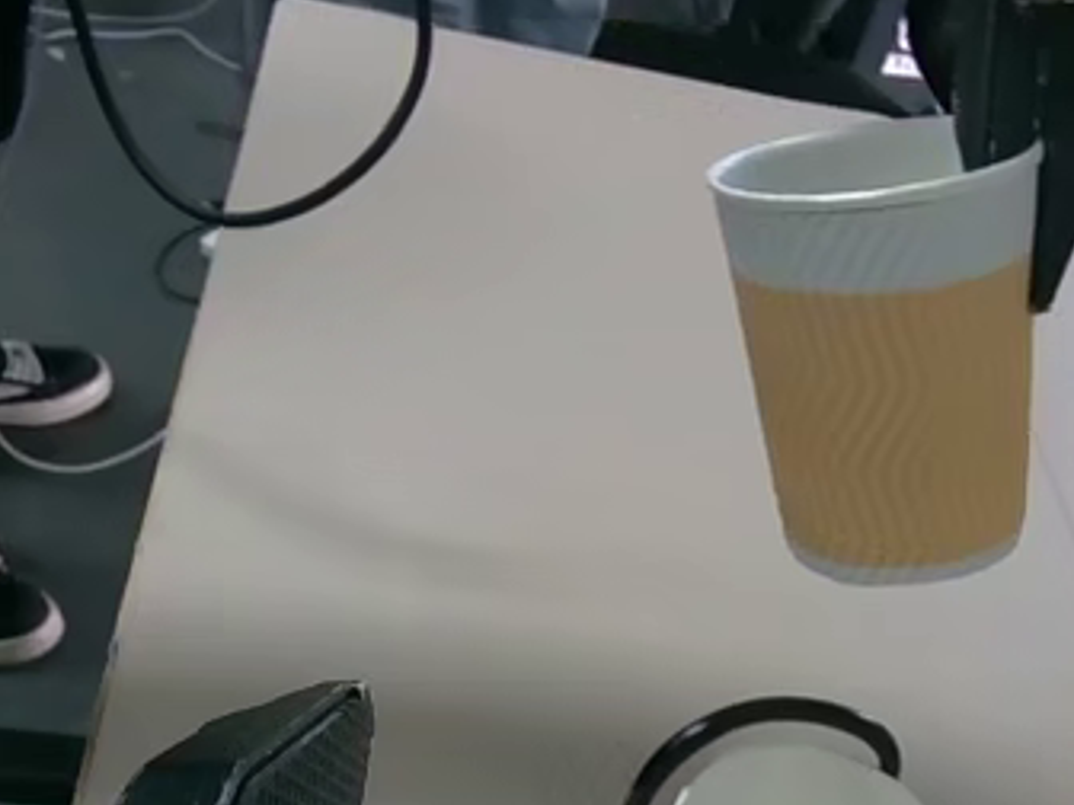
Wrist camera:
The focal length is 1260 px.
* **required jaw opening for the paper cup located at x=877, y=253:** 6 centimetres
* **the paper cup located at x=877, y=253 camera range:** 23 centimetres
* **est. length of the paper cup located at x=877, y=253:** 10 centimetres
